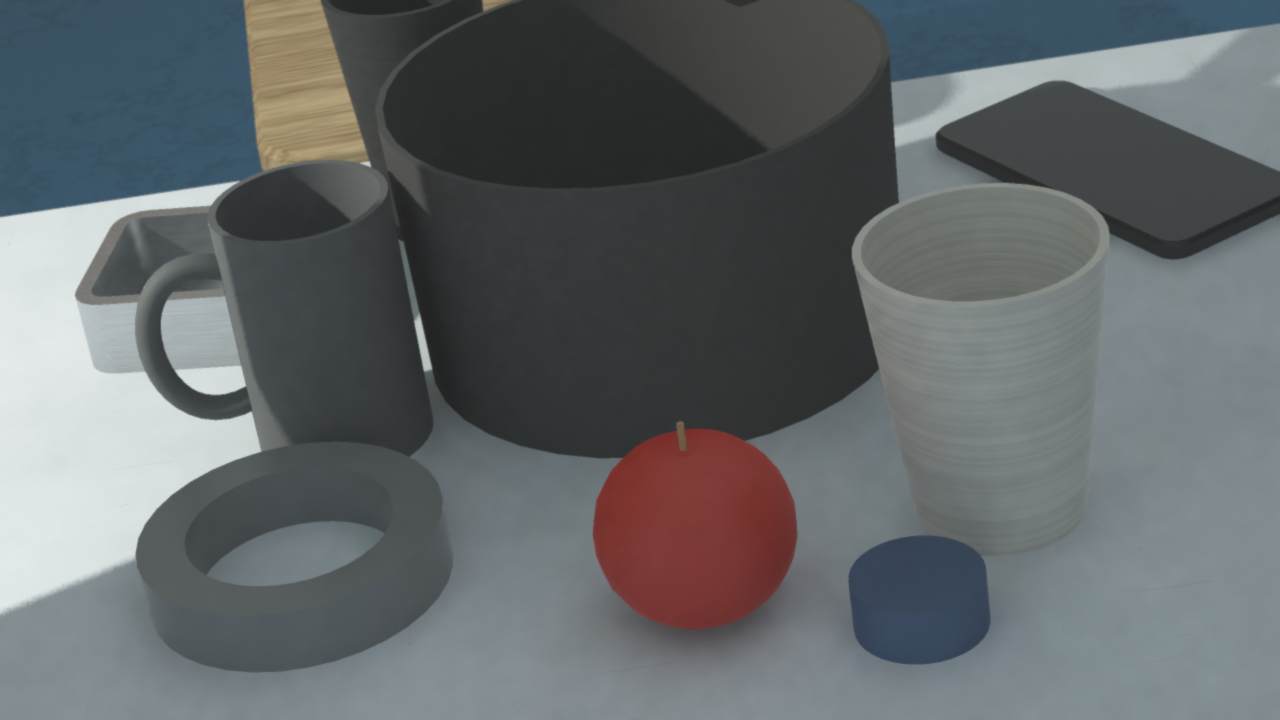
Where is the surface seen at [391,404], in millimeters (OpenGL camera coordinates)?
(-95, -17, -1084)

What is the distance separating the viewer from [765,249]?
1041mm

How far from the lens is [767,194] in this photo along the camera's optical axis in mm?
1031

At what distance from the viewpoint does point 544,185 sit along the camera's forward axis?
3.992 ft

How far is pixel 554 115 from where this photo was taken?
1.206 metres

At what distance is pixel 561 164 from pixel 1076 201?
302 millimetres

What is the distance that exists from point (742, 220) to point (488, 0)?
1.425m

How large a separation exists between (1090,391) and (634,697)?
187mm

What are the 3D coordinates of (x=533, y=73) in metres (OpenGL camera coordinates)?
(-0.045, 0.120, -1.194)

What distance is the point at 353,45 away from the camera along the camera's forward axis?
1.201 m

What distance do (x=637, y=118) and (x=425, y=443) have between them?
7.60 inches

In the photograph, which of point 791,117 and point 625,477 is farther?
point 791,117

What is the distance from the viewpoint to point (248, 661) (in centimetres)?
98.6

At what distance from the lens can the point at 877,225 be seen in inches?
38.76

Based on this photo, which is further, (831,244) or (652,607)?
(831,244)

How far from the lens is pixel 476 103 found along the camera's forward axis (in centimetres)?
118.1

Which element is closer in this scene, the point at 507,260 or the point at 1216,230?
the point at 507,260
